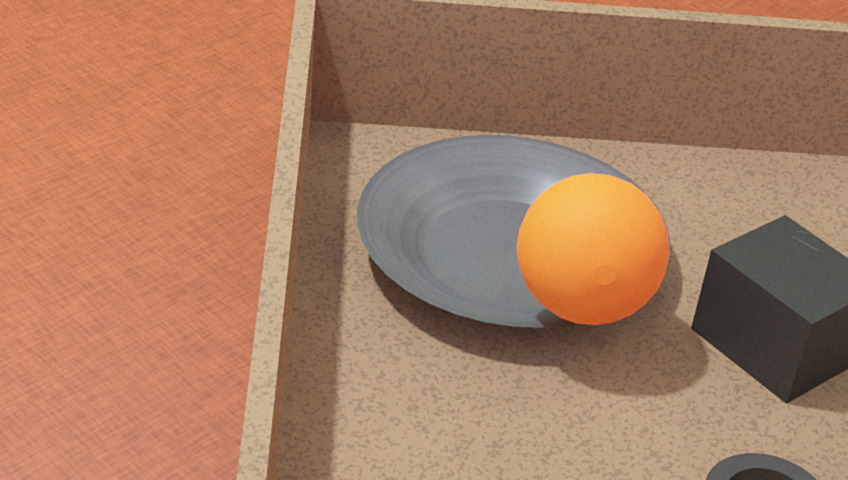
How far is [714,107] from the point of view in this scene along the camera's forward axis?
2.478 feet

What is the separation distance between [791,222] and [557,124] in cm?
15.3

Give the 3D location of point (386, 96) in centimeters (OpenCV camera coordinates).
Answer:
(-1.9, -7.1, 75.0)

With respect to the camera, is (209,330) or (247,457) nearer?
(247,457)

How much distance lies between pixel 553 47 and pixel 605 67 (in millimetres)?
29

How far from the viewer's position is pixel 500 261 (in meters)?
0.675

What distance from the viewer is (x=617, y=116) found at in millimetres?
758

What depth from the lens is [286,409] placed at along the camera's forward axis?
1.952 ft

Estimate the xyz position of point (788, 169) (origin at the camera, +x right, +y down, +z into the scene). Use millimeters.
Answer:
(184, -36, 760)

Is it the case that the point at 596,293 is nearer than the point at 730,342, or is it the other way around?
the point at 596,293

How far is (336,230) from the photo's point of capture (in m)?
0.689

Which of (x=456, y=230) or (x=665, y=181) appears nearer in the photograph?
(x=456, y=230)

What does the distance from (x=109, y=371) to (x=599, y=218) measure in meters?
0.206

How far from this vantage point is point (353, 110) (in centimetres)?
75.5

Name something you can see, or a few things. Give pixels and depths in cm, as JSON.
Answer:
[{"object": "block", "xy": [777, 307], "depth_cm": 60.8}]

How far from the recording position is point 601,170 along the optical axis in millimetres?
712

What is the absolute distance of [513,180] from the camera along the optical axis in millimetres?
716

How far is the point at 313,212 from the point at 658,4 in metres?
0.300
